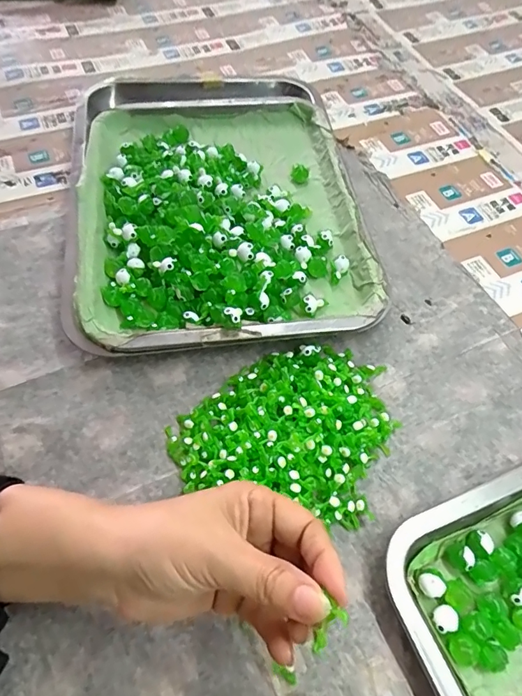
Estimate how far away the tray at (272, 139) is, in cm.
42.5
